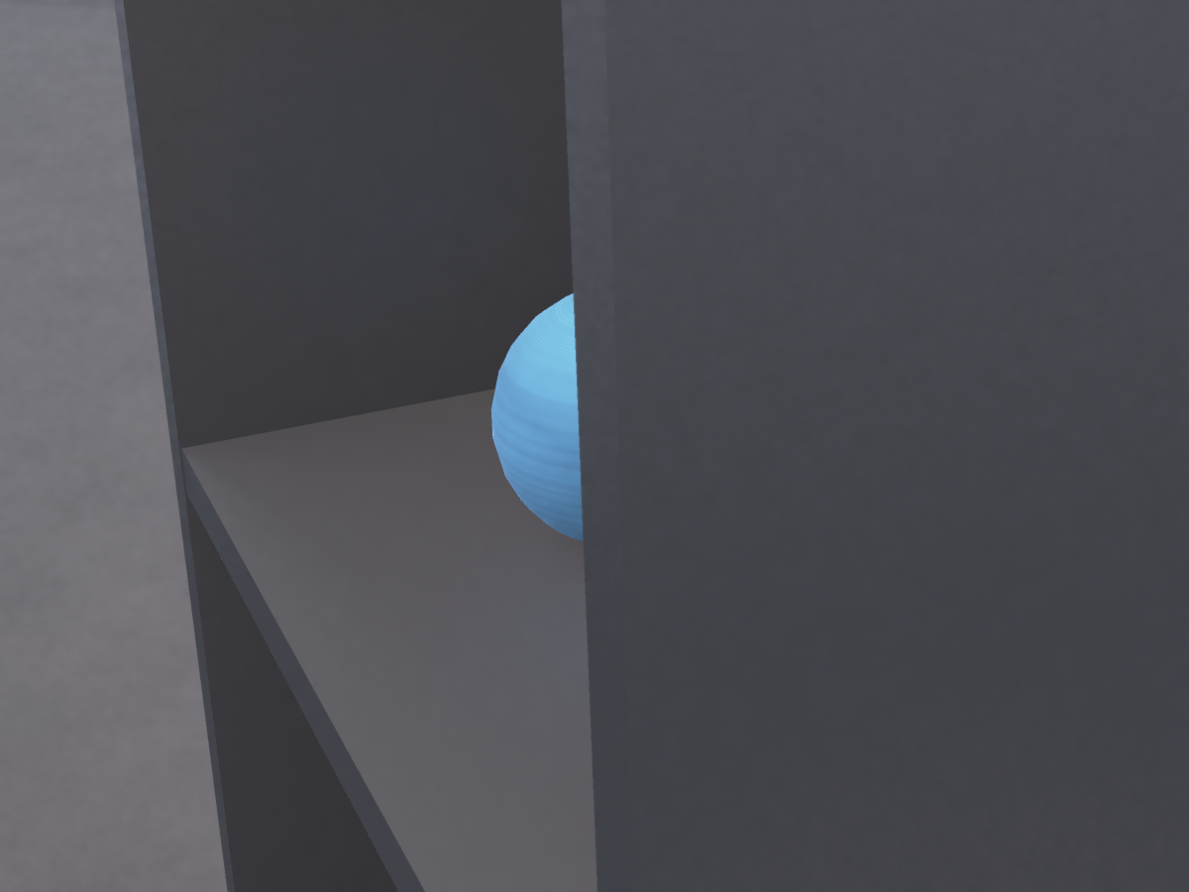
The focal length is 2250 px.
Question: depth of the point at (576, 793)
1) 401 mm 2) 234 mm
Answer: 1

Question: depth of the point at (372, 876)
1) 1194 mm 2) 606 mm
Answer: 2

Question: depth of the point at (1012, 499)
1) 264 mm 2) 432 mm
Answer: 1

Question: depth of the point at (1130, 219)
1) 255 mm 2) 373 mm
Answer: 1

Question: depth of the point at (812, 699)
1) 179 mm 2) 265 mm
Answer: 2

